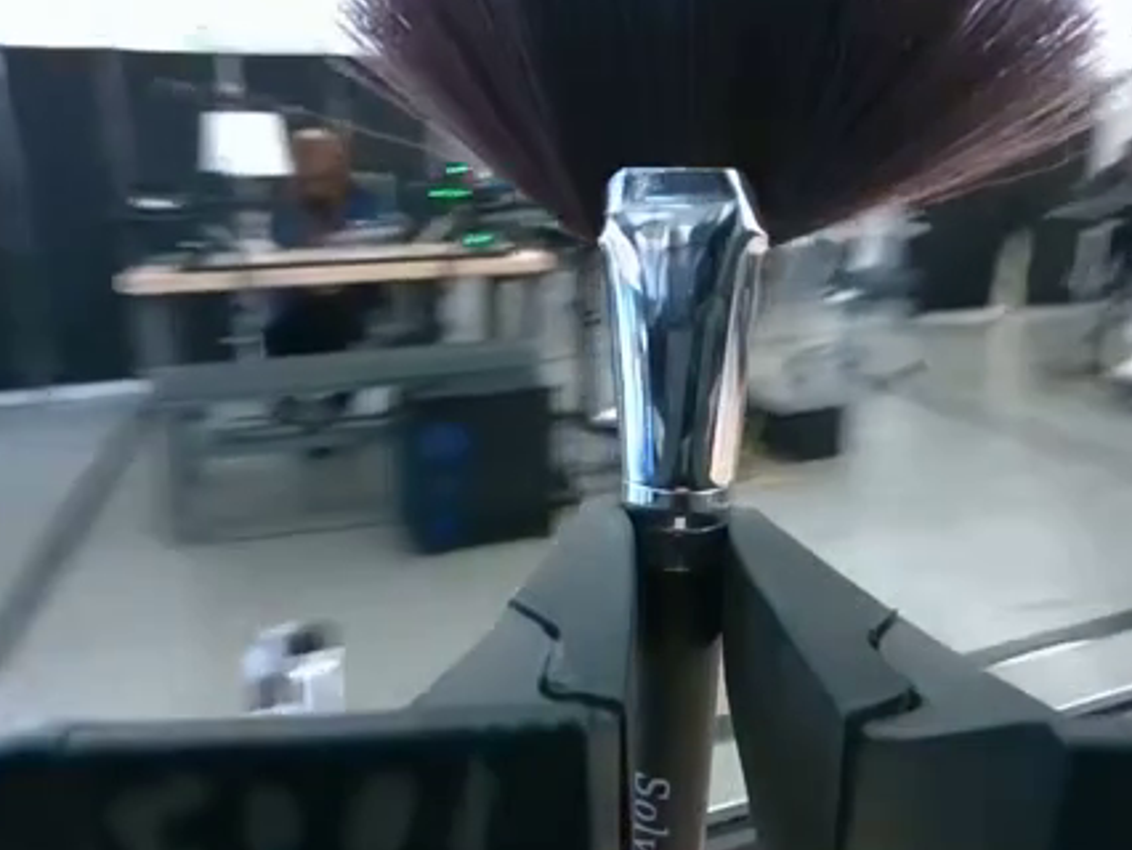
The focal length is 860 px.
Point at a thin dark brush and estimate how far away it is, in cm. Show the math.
Pixel: (827, 49)
Opposite edges: (378, 73), (1085, 73)
Apparent span = 1085 − 378 = 707 px
Real span ≈ 7.8 cm
Depth = focal length × real span / apparent span = 860 × 7.8 / 707 = 9.5 cm
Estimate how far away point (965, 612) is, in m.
2.156
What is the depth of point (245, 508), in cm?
286.2
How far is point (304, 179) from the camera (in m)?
2.938
